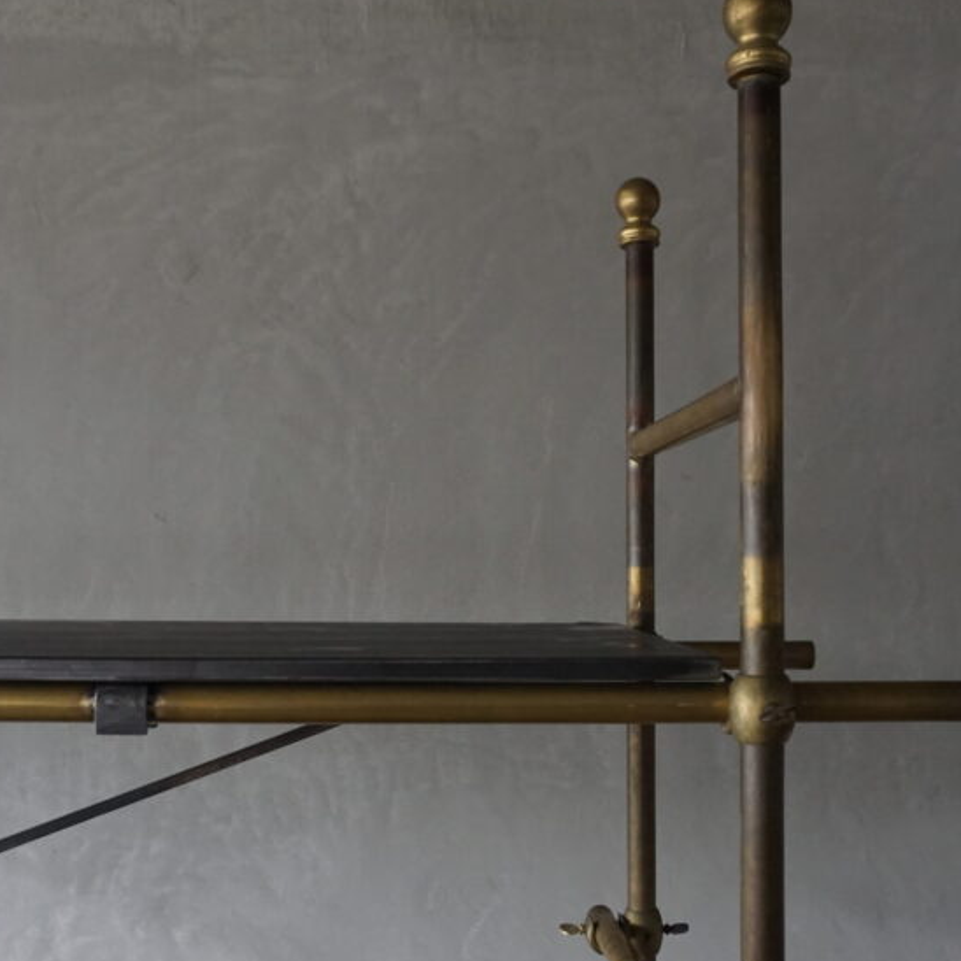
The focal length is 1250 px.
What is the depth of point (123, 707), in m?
0.90
